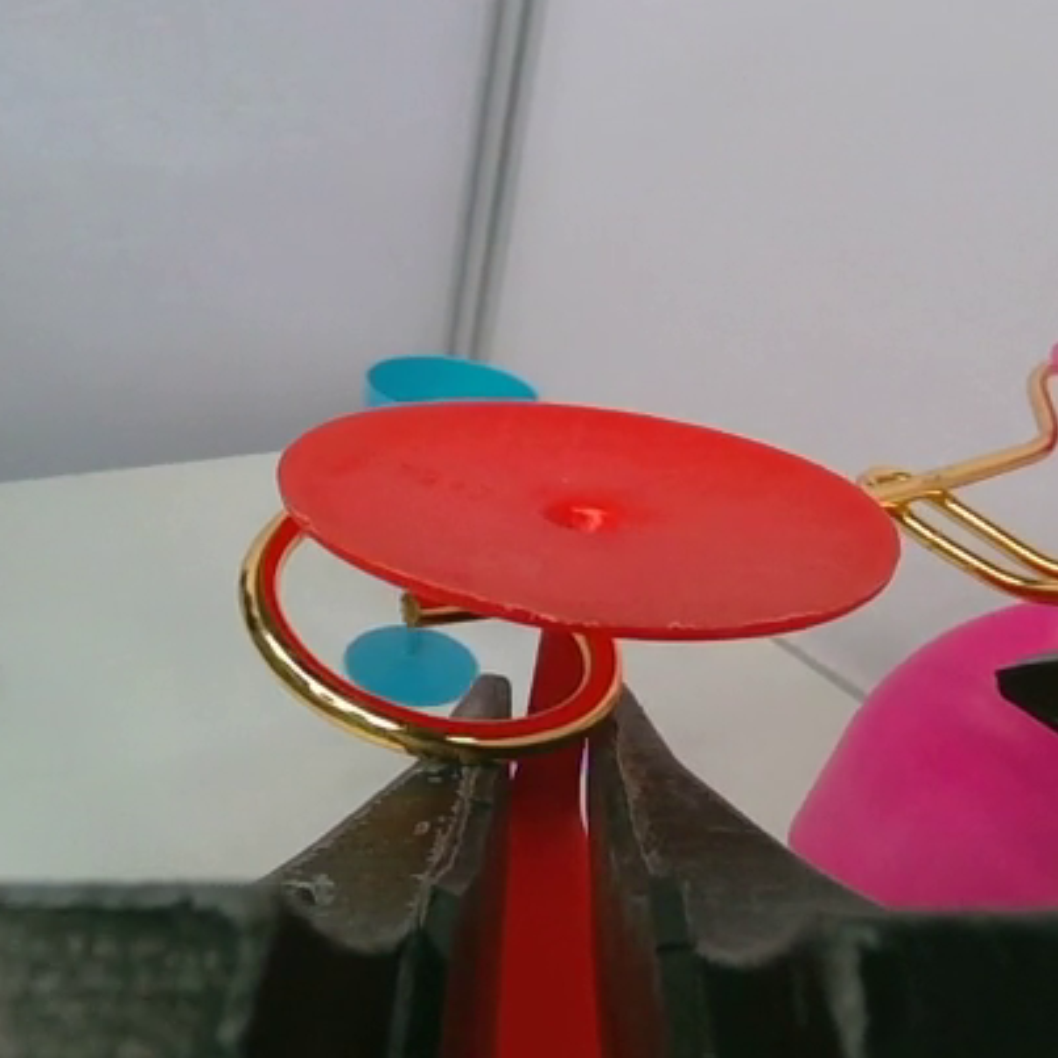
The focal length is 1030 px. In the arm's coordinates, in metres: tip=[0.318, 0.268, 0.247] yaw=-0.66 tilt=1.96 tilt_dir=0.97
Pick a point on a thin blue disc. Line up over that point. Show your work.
Thin blue disc: pixel (405, 665)
Going straight down, the gripper lands at: (549, 695)
Offset right in the picture ≈ -0.039 m
Offset up in the picture ≈ 0.349 m
Picture right, in the arm's axes = (cos(yaw), sin(yaw)) = (cos(-0.66), sin(-0.66)) = (0.790, -0.613)
Picture up, in the arm's axes = (-sin(yaw), cos(yaw)) = (0.613, 0.790)
Move = offset right * picture right + offset up * picture up = -0.039 * (0.790, -0.613) + 0.349 * (0.613, 0.790) = (0.183, 0.300) m
Goal = tip + move = (0.318, 0.268) + (0.183, 0.300) = (0.501, 0.568) m
Distance to move = sqrt(0.183^2 + 0.300^2) = 0.351 m
Lined up already (within 0.02 m)? 0.351 >= 0.02, so no
